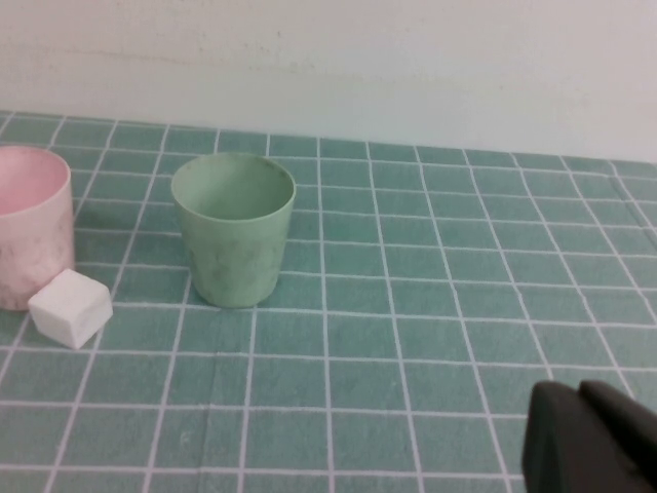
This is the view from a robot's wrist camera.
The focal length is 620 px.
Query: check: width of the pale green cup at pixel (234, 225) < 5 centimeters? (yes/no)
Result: No.
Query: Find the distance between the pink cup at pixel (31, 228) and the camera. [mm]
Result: Maybe 368 millimeters.
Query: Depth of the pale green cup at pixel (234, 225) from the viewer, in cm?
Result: That's 36.7 centimeters.
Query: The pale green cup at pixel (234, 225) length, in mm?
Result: About 107 millimeters, I think.
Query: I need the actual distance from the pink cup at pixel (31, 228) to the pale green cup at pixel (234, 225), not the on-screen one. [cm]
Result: Looks like 11.9 centimeters.
